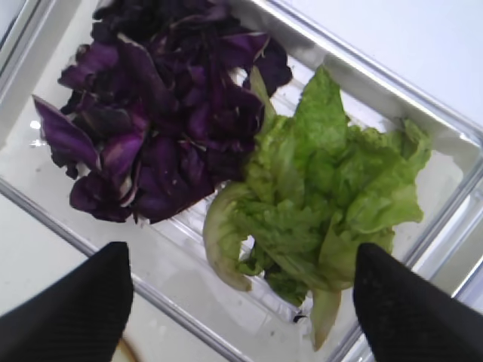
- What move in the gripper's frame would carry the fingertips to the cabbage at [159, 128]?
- The gripper should go 0.042 m left, 0.025 m up and 0.083 m forward.
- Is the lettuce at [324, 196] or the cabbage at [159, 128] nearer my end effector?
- The lettuce is nearer.
